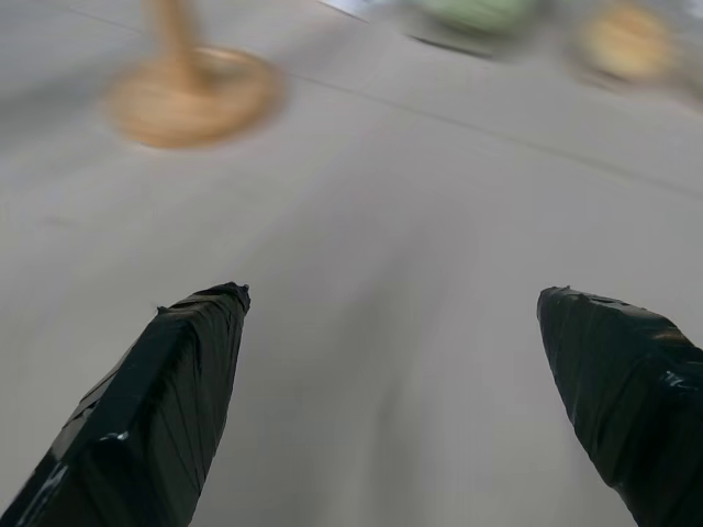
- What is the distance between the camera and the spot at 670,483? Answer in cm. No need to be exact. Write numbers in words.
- Six centimetres.
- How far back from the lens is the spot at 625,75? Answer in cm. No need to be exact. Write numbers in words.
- Thirty-six centimetres.
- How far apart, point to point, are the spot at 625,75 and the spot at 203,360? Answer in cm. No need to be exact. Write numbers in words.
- Forty-three centimetres.
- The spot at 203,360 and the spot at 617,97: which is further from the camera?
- The spot at 617,97.
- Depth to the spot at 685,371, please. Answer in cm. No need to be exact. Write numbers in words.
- Six centimetres.
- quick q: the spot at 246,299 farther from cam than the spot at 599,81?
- No.
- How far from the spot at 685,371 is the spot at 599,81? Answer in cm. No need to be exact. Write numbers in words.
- Thirty-nine centimetres.
